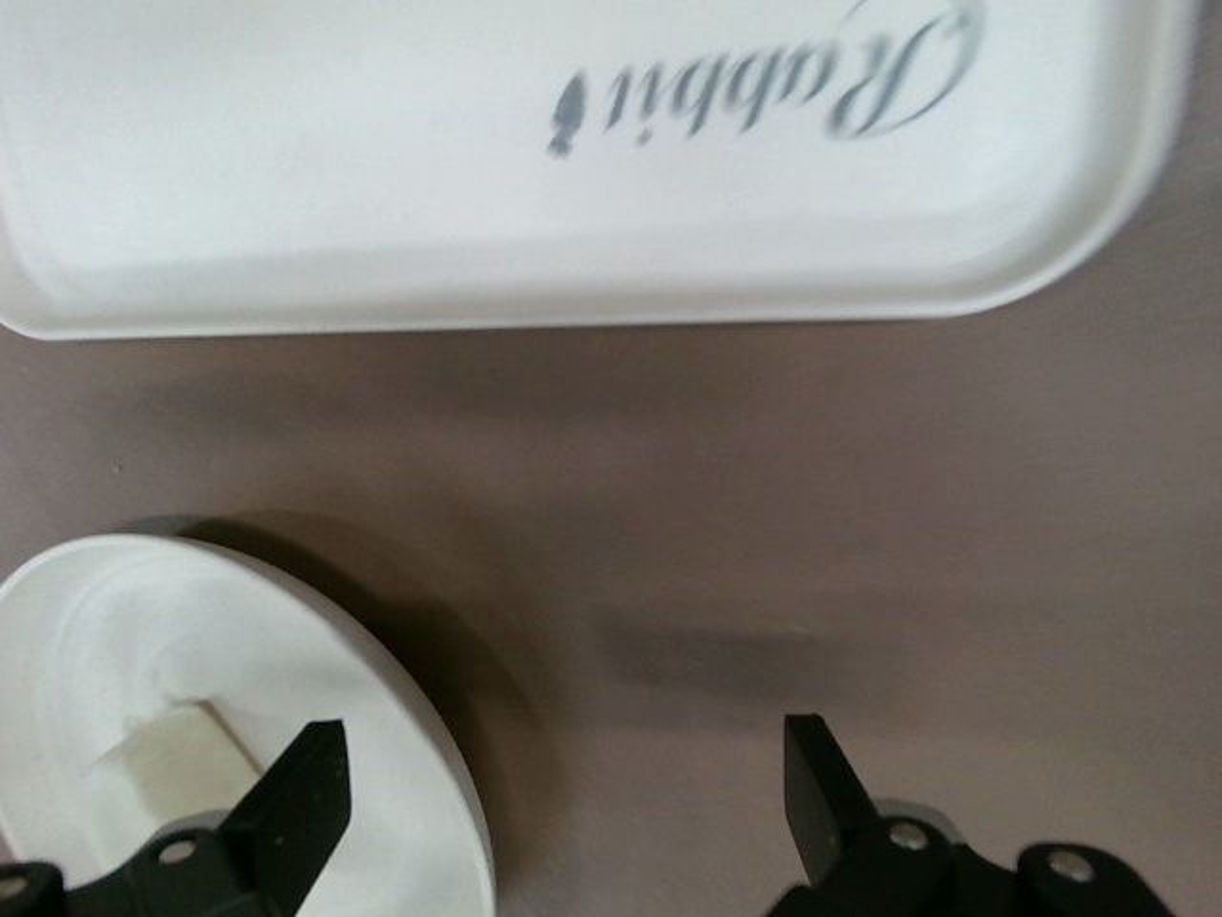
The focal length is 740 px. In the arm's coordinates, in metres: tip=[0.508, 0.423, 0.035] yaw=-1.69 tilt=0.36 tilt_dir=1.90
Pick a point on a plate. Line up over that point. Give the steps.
Plate: pixel (287, 650)
Spot straight below the gripper: (621, 645)
Offset right in the picture ≈ -0.099 m
Offset up in the picture ≈ -0.010 m
Picture right, in the arm's axes = (cos(yaw), sin(yaw)) = (cos(-1.69), sin(-1.69)) = (-0.119, -0.993)
Picture up, in the arm's axes = (-sin(yaw), cos(yaw)) = (0.993, -0.119)
Move = offset right × picture right + offset up × picture up = -0.099 × (-0.119, -0.993) + (-0.010) × (0.993, -0.119) = (0.002, 0.099) m
Target = tip + move = (0.508, 0.423) + (0.002, 0.099) = (0.510, 0.522) m
Length of the move = √(0.002² + 0.099²) = 0.099 m
Lined up before the move (within 0.02 m)? 0.099 ≥ 0.02, so no
